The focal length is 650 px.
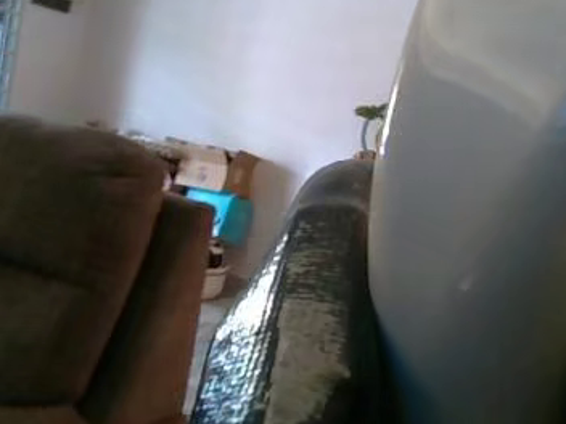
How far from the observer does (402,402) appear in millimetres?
61

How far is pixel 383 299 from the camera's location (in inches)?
2.36

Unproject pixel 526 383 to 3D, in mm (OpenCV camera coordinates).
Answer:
(22, 16, 58)

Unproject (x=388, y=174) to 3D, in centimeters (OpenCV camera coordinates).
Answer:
(1.0, -0.3, 5.8)

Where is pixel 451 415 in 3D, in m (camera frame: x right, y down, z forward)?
(0.016, 0.019, 0.060)

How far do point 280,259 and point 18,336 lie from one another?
0.96m

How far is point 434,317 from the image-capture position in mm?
57

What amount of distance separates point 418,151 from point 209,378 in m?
0.03

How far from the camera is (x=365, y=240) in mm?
66

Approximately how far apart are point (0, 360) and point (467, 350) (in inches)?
38.65

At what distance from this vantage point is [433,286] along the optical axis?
56 millimetres

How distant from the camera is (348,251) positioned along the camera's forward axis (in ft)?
0.21

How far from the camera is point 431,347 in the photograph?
58 millimetres

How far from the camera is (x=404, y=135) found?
57 mm

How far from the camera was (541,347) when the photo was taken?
56 millimetres
